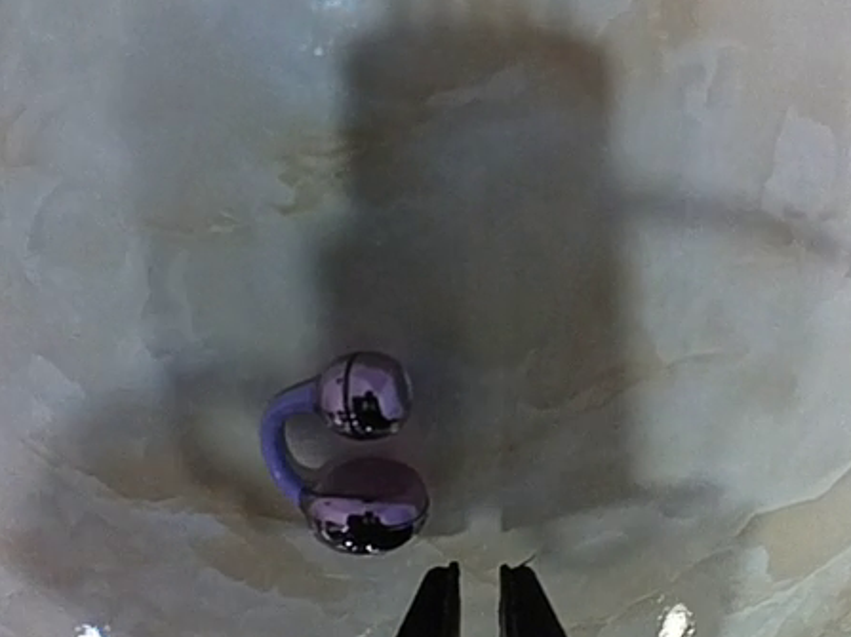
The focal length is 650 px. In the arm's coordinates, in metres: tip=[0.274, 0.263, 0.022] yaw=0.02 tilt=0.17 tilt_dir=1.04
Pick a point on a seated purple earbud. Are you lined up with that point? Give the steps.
Seated purple earbud: at (364, 504)
Going straight down, the gripper lands at: (471, 540)
Offset right in the picture ≈ -0.017 m
Offset up in the picture ≈ 0.017 m
Picture right, in the arm's axes = (cos(yaw), sin(yaw)) = (cos(0.02), sin(0.02)) = (1.000, 0.020)
Picture up, in the arm's axes = (-sin(yaw), cos(yaw)) = (-0.020, 1.000)
Move = offset right · picture right + offset up · picture up = -0.017 · (1.000, 0.020) + 0.017 · (-0.020, 1.000) = (-0.017, 0.017) m
New position = tip + move = (0.274, 0.263) + (-0.017, 0.017) = (0.257, 0.280) m
Length of the move = √((-0.017)² + 0.017²) = 0.024 m
Lined up (within 0.02 m)? 0.024 ≥ 0.02, so no
